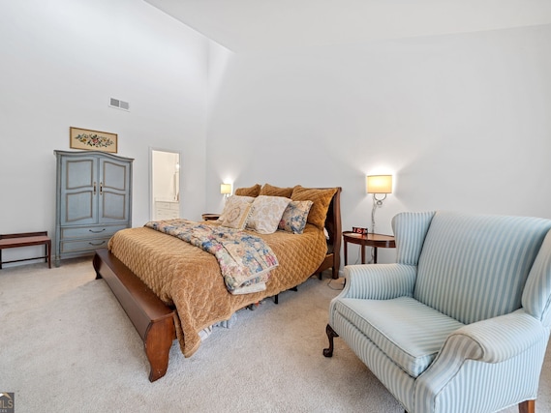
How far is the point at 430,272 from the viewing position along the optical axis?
5.19ft

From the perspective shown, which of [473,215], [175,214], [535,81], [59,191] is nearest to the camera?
[473,215]

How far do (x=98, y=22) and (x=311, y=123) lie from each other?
3864mm

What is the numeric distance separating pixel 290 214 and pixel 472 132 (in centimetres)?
193

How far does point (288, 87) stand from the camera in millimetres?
3745

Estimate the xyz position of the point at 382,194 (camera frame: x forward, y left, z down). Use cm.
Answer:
(298, -125, -14)

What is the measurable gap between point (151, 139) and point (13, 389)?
4.13 m

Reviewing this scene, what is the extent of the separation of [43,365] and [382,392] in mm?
1989

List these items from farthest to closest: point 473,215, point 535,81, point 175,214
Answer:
point 175,214 → point 535,81 → point 473,215

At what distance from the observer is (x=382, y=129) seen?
294 cm

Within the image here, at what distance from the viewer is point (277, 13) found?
217 cm

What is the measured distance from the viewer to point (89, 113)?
375 centimetres

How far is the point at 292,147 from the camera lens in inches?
147

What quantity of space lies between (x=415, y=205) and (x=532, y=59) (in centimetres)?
151

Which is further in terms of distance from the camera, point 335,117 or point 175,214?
point 175,214

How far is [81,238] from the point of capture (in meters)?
3.30

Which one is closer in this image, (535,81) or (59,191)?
(535,81)

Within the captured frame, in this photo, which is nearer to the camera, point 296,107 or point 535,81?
point 535,81

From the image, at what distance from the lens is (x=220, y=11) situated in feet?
6.92

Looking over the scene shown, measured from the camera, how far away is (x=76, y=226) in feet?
10.7

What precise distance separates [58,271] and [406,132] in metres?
4.55

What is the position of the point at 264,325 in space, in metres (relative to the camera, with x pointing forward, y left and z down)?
(1.96, 0.09, 0.96)

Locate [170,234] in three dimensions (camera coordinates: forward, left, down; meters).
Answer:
(2.36, 1.04, 0.28)
